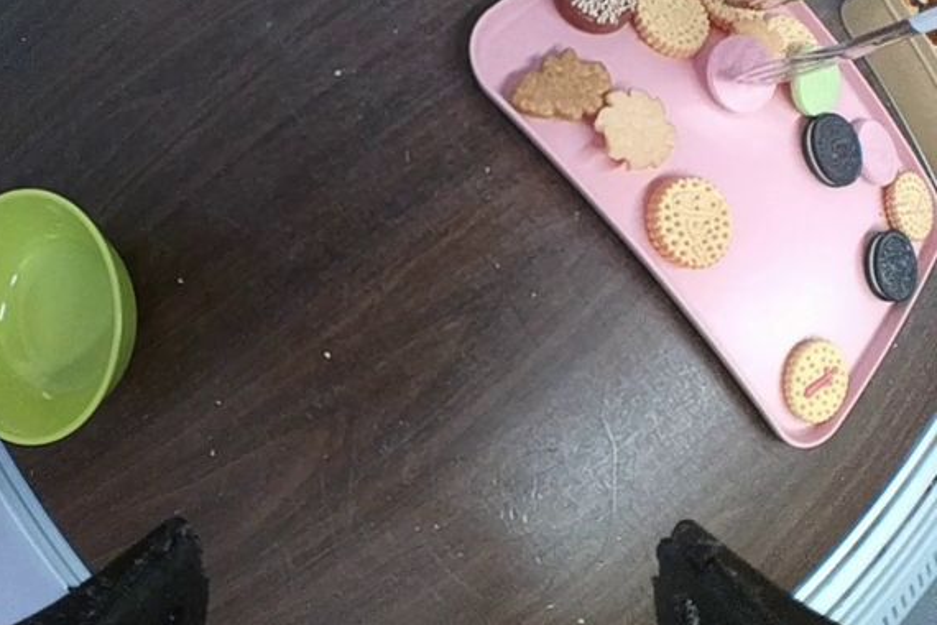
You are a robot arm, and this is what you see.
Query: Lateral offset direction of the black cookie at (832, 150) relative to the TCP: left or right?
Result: right
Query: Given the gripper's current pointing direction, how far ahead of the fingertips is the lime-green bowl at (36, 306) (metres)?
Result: approx. 0.144 metres
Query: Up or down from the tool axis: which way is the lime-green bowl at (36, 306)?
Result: down
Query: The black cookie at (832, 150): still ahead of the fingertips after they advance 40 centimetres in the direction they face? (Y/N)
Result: N
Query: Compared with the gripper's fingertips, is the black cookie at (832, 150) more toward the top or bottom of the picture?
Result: top
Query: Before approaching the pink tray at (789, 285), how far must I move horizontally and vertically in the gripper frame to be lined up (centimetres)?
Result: right: 20.5 centimetres, down: 3.1 centimetres
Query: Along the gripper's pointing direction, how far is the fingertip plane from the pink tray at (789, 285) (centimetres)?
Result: approx. 18.2 centimetres
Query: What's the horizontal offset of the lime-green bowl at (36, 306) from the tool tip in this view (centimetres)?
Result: left: 20.2 centimetres
